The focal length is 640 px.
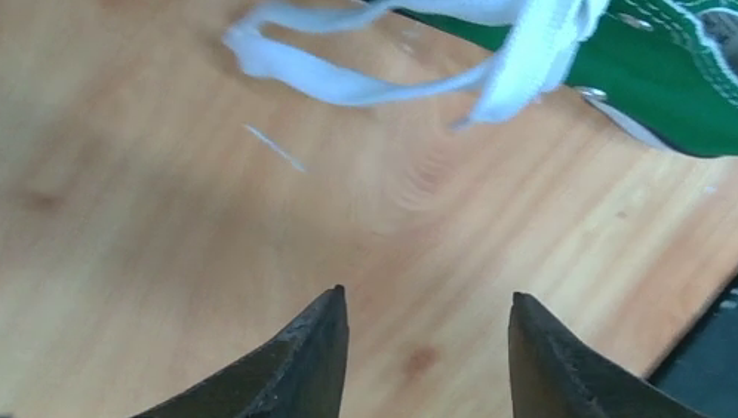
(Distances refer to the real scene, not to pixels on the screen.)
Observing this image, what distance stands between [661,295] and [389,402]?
0.13 meters

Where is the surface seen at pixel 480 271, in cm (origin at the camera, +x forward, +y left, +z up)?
(24.3, -4.3, -2.4)

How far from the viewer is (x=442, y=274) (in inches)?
9.37

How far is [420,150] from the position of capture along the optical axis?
21.5 cm

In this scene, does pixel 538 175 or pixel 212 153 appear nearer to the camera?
pixel 212 153

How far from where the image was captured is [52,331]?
20.4 centimetres

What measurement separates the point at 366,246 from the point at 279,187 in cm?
3.8

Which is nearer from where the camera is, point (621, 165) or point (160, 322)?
point (160, 322)

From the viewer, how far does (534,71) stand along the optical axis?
0.439 feet

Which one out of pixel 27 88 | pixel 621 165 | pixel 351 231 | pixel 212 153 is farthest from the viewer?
pixel 621 165

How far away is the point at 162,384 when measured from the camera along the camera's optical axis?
22.3 cm

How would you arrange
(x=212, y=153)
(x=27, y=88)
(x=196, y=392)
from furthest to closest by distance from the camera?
(x=212, y=153), (x=27, y=88), (x=196, y=392)

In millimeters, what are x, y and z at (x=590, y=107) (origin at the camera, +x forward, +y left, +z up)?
(227, -81, 37)

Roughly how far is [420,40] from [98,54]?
9.0 centimetres

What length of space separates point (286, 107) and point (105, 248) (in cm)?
6.8

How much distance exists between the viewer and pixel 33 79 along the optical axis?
17.5 cm

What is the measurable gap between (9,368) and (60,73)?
0.09m

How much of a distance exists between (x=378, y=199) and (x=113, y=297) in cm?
8.8

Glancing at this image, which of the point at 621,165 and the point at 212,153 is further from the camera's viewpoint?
the point at 621,165

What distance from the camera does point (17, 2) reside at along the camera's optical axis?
16.8 centimetres

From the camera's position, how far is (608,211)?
24.9cm

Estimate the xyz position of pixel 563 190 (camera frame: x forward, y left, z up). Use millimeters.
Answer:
(239, -75, 7)

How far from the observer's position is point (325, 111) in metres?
0.20
